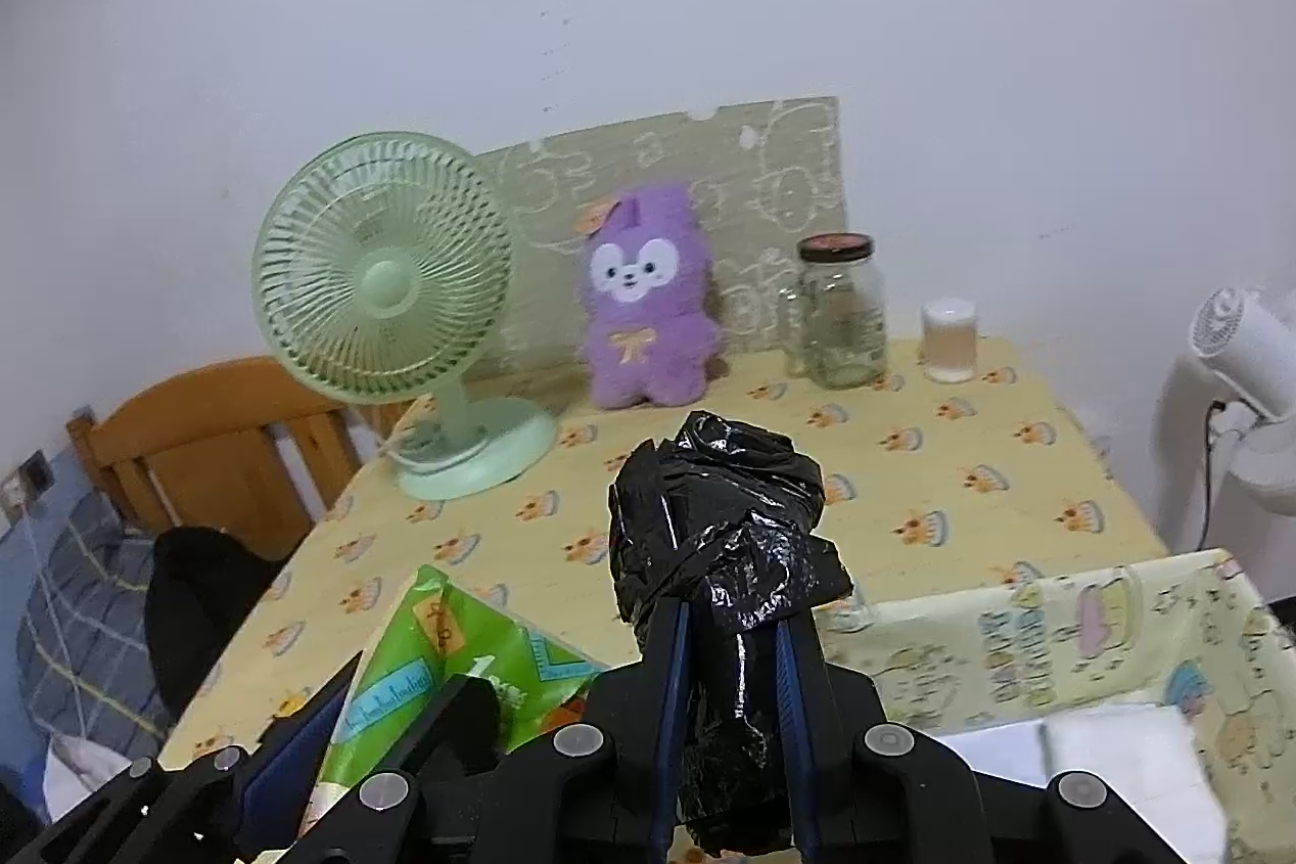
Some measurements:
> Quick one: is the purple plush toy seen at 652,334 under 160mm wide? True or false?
True.
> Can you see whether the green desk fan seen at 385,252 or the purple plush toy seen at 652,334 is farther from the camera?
The purple plush toy.
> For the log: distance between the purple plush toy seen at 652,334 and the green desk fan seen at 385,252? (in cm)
26.7cm.
